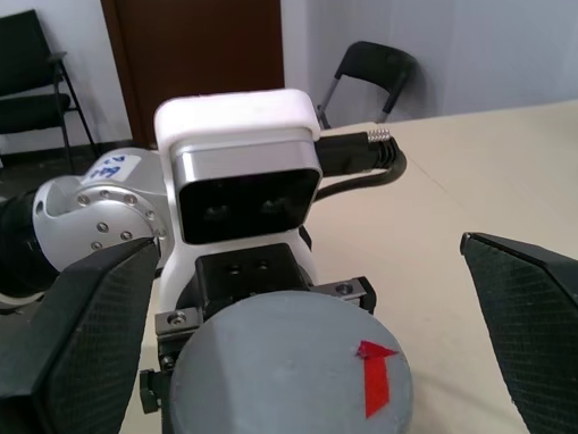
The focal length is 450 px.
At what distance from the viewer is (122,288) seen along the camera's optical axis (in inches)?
3.11

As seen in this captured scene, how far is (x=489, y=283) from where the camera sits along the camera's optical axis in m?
0.093

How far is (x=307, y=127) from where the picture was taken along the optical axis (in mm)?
131

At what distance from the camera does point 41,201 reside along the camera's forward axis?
226mm

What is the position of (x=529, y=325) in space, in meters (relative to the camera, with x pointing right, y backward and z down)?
(0.042, -0.079, 0.019)

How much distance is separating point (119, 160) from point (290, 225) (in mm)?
130

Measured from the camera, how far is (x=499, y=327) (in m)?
0.089

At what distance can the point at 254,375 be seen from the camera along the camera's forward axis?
85 mm

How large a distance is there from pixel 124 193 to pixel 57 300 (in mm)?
166

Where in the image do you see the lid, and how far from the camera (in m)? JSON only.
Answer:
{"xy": [292, 398], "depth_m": 0.077}

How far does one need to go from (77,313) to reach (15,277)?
215 millimetres

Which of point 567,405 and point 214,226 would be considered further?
point 214,226

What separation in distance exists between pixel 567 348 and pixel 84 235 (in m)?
0.215

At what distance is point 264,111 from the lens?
4.99 inches

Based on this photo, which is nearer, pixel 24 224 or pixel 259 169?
pixel 259 169

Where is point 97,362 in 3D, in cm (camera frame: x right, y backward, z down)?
(-2.9, -6.8, 2.2)

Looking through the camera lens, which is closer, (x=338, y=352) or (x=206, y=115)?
(x=338, y=352)

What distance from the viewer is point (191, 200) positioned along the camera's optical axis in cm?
12.4
